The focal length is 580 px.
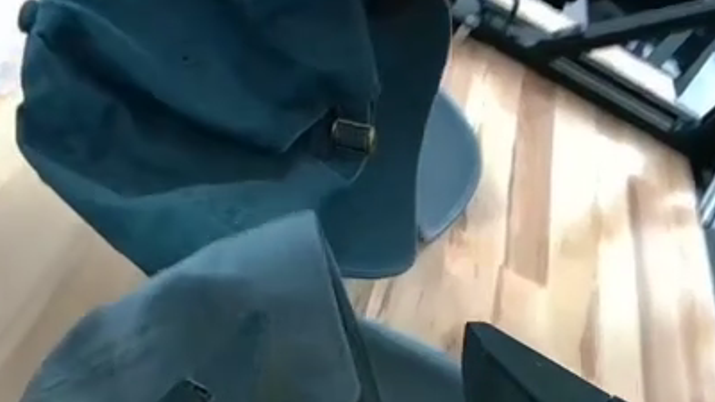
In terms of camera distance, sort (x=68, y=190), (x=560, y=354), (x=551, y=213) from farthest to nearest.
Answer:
(x=551, y=213), (x=560, y=354), (x=68, y=190)

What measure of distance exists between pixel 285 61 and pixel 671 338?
0.399 metres

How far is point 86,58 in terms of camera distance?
0.826 ft

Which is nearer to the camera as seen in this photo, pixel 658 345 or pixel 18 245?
pixel 18 245

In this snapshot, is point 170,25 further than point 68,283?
No

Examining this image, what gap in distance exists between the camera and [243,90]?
0.273m

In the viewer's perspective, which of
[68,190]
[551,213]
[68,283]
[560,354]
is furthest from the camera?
[551,213]

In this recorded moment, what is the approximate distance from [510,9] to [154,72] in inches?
21.30

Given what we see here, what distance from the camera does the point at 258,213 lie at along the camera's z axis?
0.262m

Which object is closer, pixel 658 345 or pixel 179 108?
pixel 179 108

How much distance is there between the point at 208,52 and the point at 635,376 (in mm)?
380

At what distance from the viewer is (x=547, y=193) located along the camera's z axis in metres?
0.536

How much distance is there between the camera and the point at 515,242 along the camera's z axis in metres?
0.472

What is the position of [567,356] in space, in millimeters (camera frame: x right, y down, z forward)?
(154, 114, 415)

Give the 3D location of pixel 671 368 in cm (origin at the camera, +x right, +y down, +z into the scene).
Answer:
(25.1, 13.4, 44.9)

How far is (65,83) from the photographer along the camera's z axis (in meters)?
0.251

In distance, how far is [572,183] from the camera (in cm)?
56.3

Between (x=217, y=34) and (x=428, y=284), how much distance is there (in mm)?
224

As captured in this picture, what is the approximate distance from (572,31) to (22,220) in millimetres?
570

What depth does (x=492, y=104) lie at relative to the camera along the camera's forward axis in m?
0.596

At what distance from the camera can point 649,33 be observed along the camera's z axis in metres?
0.620

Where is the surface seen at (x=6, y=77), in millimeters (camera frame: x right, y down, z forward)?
(-225, -79, 376)

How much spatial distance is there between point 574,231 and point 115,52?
0.408 metres
